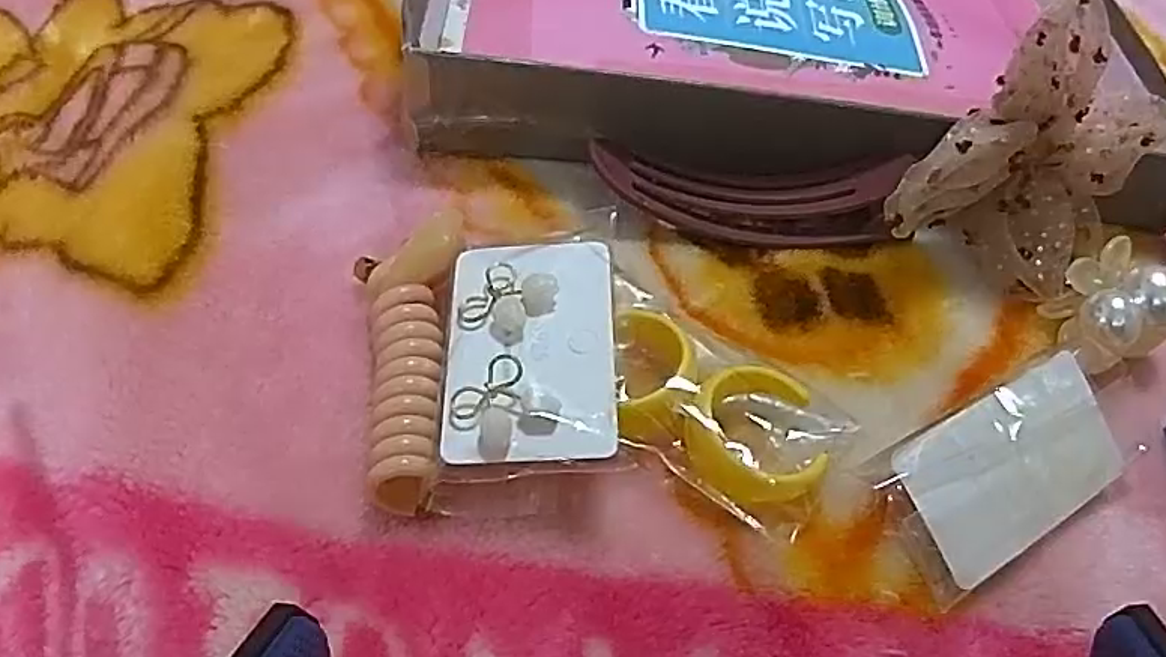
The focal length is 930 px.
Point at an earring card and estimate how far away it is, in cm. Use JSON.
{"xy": [532, 372], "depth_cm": 21.3}
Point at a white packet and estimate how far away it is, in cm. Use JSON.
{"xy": [1005, 477], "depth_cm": 23.1}
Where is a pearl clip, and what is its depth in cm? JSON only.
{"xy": [1133, 311], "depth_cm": 26.5}
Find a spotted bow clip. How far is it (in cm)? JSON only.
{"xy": [1036, 146], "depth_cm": 27.5}
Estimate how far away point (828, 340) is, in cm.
26.3
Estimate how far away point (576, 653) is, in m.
0.196
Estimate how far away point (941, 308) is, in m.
0.280
